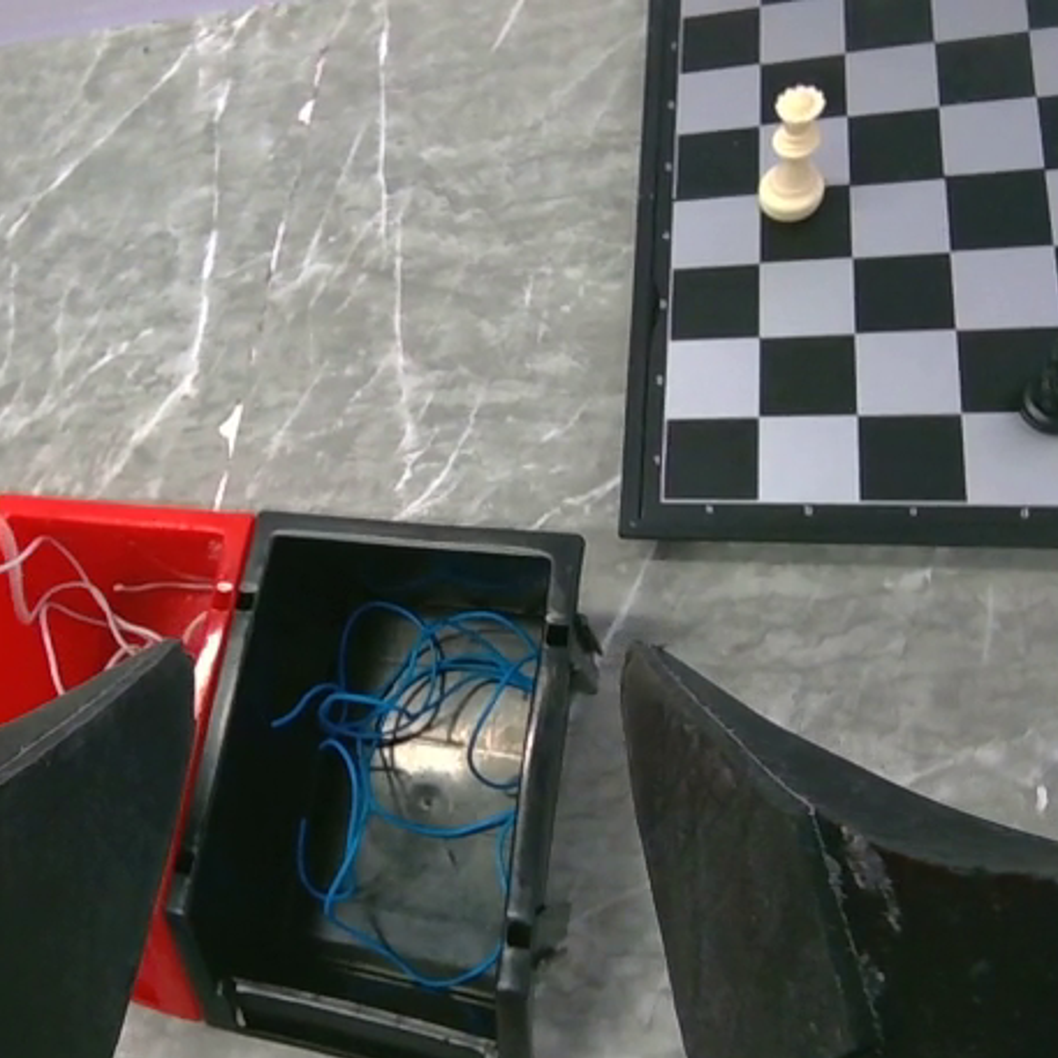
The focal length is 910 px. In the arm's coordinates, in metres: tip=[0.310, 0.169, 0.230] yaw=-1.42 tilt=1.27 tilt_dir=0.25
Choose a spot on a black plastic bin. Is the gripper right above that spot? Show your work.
Black plastic bin: pixel (278, 973)
Where the gripper would land: (604, 805)
Offset right in the picture ~ -0.115 m
Offset up in the picture ~ -0.059 m
Picture right, in the arm's axes = (cos(yaw), sin(yaw)) = (cos(-1.42), sin(-1.42)) = (0.150, -0.989)
Picture up, in the arm's axes = (-sin(yaw), cos(yaw)) = (0.989, 0.150)
Move = offset right * picture right + offset up * picture up = -0.115 * (0.150, -0.989) + (-0.059) * (0.989, 0.150) = (-0.076, 0.105) m
New position = tip + move = (0.310, 0.169) + (-0.076, 0.105) = (0.234, 0.274) m
Distance to move = sqrt((-0.076)**2 + 0.105**2) = 0.130 m
Lined up (within 0.02 m)? 0.130 >= 0.02, so no
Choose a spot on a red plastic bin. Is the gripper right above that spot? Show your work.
Red plastic bin: pixel (126, 545)
Where the gripper would land: (604, 805)
Offset right in the picture ~ -0.178 m
Offset up in the picture ~ 0.100 m
Picture right, in the arm's axes = (cos(yaw), sin(yaw)) = (cos(-1.42), sin(-1.42)) = (0.150, -0.989)
Picture up, in the arm's axes = (-sin(yaw), cos(yaw)) = (0.989, 0.150)
Move = offset right * picture right + offset up * picture up = -0.178 * (0.150, -0.989) + 0.100 * (0.989, 0.150) = (0.072, 0.191) m
New position = tip + move = (0.310, 0.169) + (0.072, 0.191) = (0.382, 0.360) m
Distance to move = sqrt(0.072**2 + 0.191**2) = 0.204 m
Lined up (within 0.02 m)? 0.204 >= 0.02, so no
